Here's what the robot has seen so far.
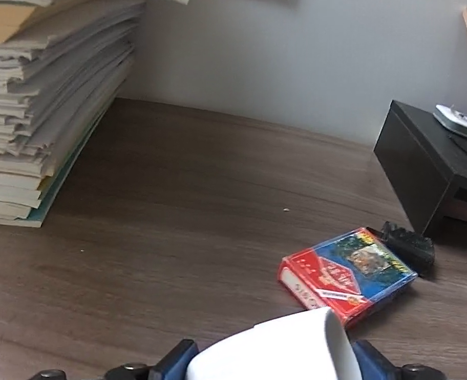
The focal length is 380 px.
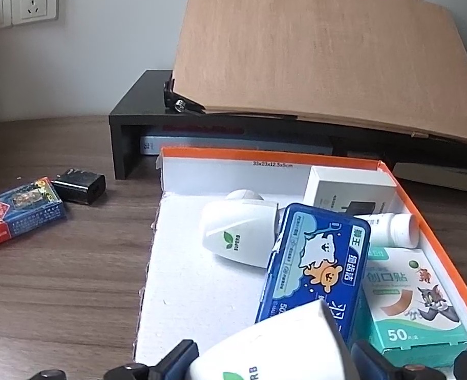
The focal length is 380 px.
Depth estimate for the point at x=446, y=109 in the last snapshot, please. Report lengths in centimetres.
40.9 cm
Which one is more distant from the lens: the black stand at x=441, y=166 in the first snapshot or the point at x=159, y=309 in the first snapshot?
the black stand at x=441, y=166 in the first snapshot
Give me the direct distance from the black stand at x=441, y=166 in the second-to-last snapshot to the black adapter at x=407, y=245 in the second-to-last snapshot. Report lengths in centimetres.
8.8 cm
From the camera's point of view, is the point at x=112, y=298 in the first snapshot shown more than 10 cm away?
yes
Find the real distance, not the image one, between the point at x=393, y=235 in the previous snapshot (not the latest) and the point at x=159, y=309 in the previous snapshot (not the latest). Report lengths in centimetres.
18.8 cm
